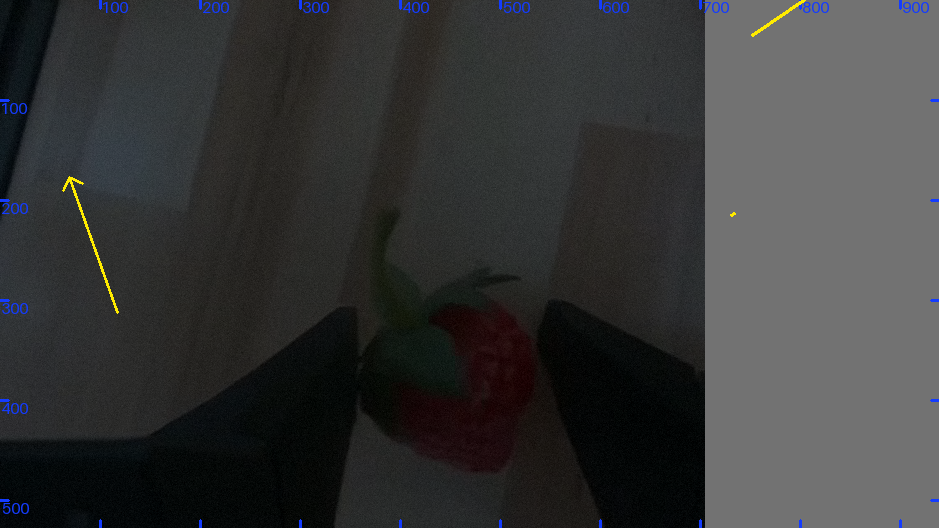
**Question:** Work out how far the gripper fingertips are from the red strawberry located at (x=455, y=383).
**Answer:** Around 2.1 centimetres, I'd say.

